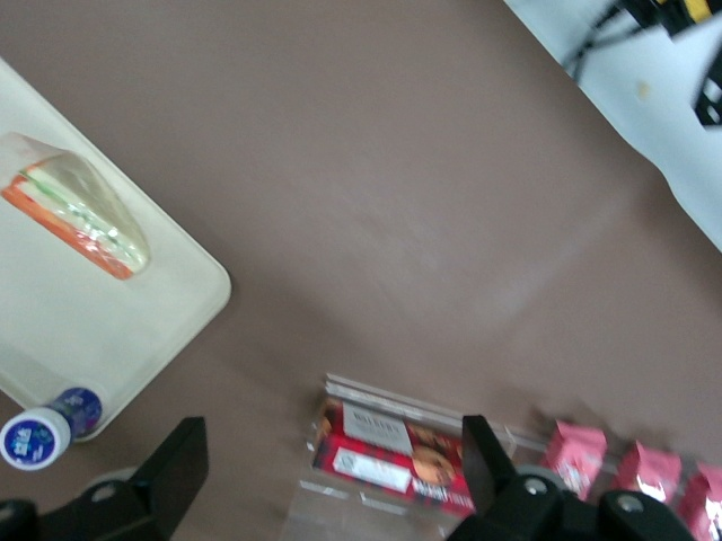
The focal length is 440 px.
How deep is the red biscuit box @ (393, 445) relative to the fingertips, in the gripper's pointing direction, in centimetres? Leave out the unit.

25.2

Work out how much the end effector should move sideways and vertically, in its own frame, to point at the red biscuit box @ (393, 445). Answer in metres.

right by 0.035, down by 0.151

